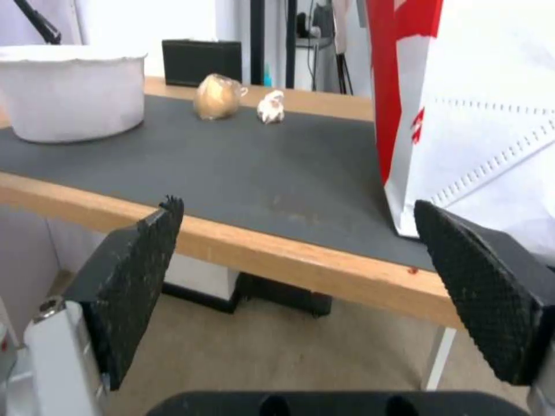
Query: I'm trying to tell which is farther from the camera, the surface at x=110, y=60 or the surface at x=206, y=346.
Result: surface at x=206, y=346
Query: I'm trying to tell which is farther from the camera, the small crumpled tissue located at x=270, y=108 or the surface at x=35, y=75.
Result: small crumpled tissue located at x=270, y=108
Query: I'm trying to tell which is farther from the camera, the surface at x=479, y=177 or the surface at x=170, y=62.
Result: surface at x=170, y=62
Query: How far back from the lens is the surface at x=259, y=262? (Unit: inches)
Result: 10.6
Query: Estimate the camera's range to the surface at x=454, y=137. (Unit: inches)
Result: 9.1
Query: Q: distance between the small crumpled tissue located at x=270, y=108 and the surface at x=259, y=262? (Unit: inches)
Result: 13.3
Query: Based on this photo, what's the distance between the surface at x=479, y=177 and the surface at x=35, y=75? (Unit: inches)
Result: 20.9
